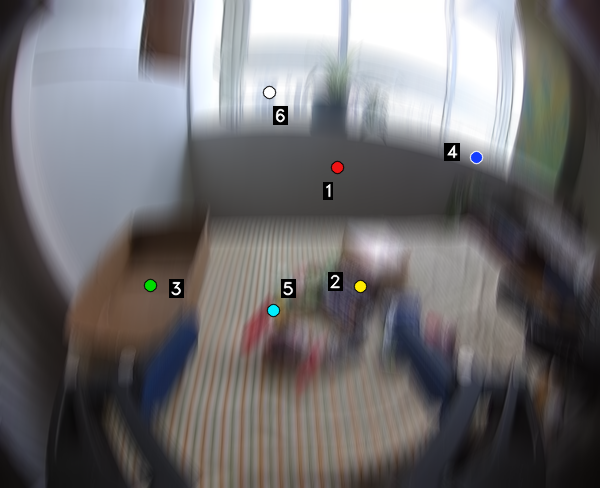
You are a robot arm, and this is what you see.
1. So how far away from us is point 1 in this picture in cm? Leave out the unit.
79.6
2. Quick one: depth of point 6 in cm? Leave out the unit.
123.9
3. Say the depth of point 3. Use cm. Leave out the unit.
31.2
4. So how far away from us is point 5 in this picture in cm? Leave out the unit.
29.1
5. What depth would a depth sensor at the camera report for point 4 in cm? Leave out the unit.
76.1
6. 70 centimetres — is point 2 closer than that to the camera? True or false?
True
